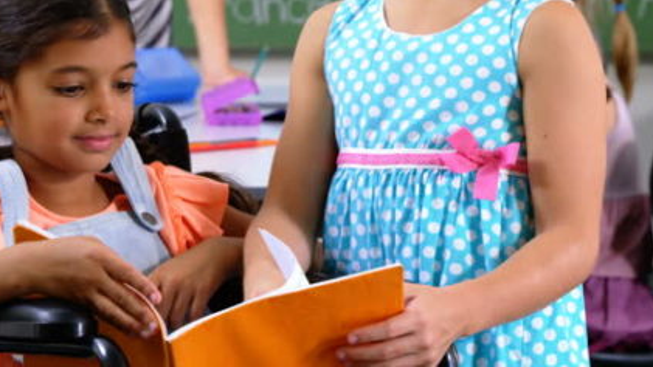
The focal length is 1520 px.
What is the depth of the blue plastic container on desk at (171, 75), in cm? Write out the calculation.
Edges: (135, 75), (199, 75)
Actual span ≈ 12.6 cm
Span in the image = 199 - 135 = 64 px
Distance from the camera = focal length · actual span / span in the image = 1520 · 12.6 / 64 = 299.2 cm
